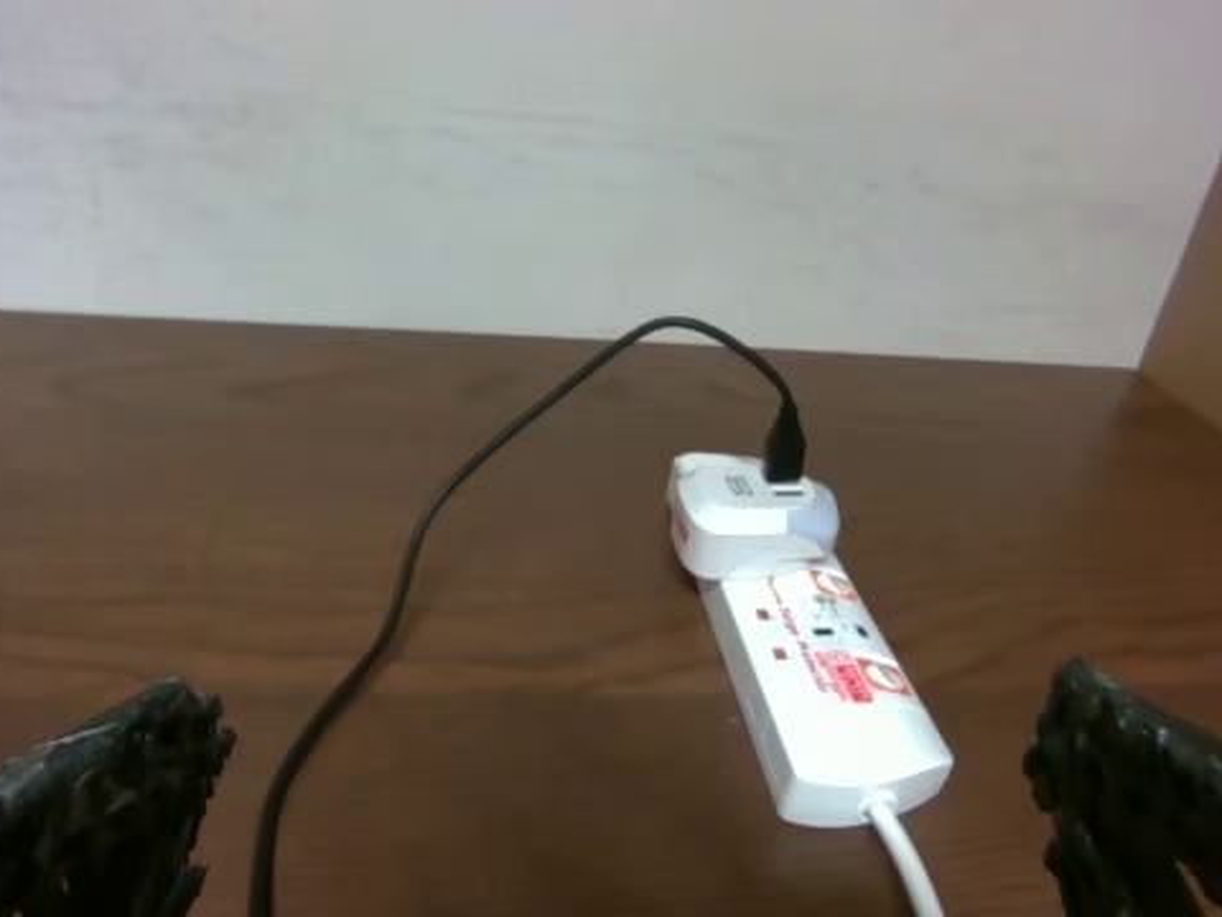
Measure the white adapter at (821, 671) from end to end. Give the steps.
Real size ~ 15.5 cm
Opposite edges: (737, 456), (878, 817)
Size in the image = sqrt((878 - 737)**2 + (817 - 456)**2) = 388 px
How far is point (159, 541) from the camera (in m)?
0.379
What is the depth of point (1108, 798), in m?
0.083
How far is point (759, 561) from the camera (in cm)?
35.0
